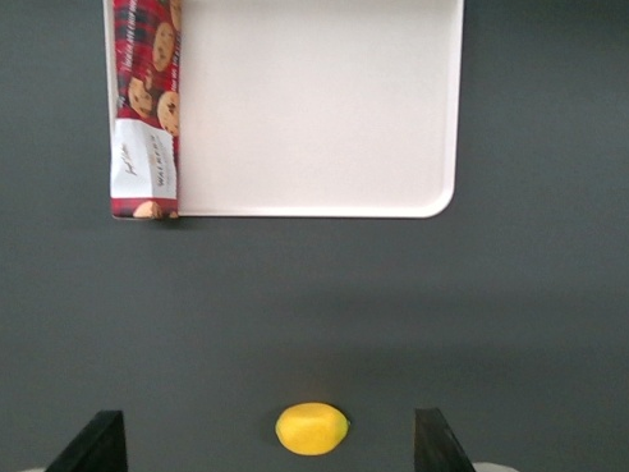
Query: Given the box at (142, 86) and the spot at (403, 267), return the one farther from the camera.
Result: The spot at (403, 267)
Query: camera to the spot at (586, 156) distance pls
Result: 55.5 cm
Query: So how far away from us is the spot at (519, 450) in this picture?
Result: 60.0 cm
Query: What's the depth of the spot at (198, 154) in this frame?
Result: 55.1 cm
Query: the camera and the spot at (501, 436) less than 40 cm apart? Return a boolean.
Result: False
